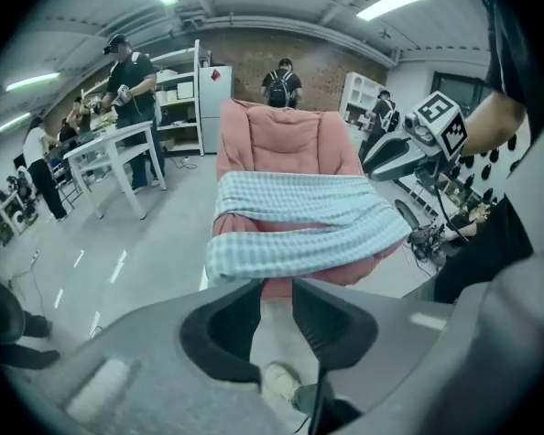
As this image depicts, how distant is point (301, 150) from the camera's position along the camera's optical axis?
2.173 feet

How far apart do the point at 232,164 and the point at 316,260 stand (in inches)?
15.68

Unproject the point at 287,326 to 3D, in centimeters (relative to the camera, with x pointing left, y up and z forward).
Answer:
(-7.7, -57.4, 62.8)

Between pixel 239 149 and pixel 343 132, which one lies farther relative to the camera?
pixel 343 132

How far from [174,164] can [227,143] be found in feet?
7.280

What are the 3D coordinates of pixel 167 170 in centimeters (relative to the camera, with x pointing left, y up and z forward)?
(163.0, 70.9, 179.5)

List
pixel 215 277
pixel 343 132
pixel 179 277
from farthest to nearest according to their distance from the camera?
1. pixel 179 277
2. pixel 343 132
3. pixel 215 277

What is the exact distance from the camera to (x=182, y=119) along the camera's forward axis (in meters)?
2.018

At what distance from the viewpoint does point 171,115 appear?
1.892m

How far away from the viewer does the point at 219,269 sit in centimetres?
22.8

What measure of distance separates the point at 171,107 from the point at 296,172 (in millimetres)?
2930

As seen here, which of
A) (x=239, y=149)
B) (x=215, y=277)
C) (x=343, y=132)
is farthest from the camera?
(x=343, y=132)

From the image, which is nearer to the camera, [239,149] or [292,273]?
[292,273]

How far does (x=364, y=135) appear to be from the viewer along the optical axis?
2.346 metres

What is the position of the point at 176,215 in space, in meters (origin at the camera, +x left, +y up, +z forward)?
(0.893, 0.010, 1.154)

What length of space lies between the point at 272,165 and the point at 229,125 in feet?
0.860

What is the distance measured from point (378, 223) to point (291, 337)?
670 mm

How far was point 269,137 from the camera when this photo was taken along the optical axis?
59.5 centimetres

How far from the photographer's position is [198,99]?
66.13 inches

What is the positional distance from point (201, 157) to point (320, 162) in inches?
94.84

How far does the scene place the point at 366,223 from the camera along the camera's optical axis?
0.399m

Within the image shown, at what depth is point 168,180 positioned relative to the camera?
1585 millimetres

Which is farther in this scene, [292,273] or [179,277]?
[179,277]
